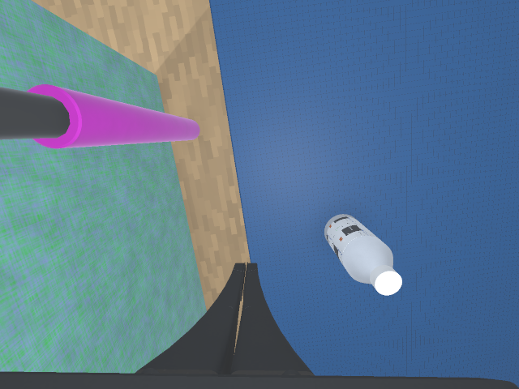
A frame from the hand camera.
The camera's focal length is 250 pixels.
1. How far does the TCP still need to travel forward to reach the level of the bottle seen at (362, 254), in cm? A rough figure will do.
14 centimetres
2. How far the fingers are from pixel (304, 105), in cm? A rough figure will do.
30 centimetres
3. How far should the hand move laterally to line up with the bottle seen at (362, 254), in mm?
132 millimetres to the right
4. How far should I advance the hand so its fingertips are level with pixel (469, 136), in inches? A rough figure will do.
11 inches
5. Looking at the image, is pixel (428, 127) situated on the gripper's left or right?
right
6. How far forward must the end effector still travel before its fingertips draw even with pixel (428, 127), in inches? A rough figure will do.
10 inches
